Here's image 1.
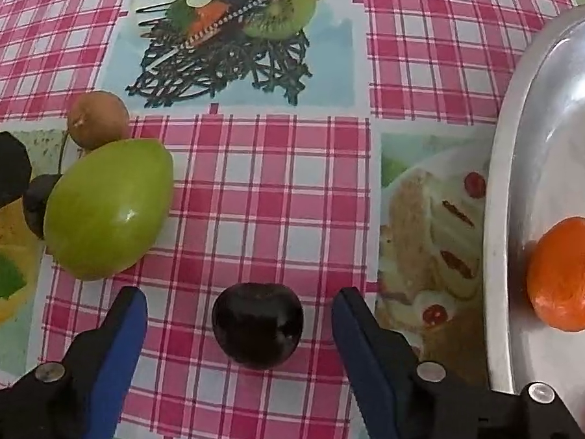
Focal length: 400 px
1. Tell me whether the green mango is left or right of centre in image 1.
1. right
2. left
2
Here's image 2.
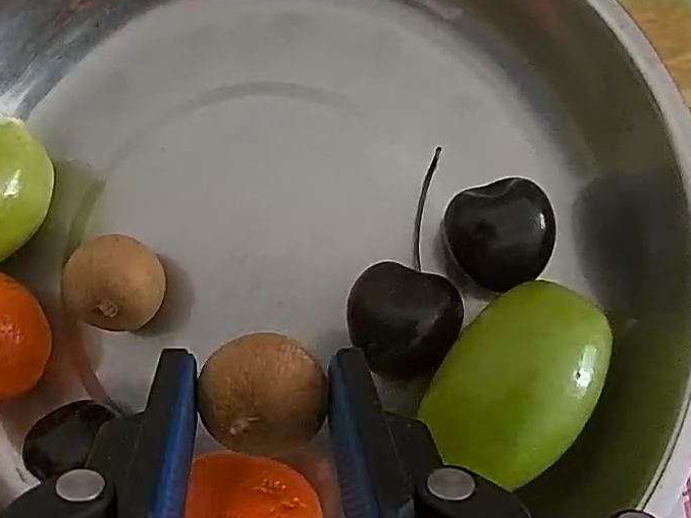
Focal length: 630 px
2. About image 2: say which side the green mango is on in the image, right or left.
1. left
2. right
2
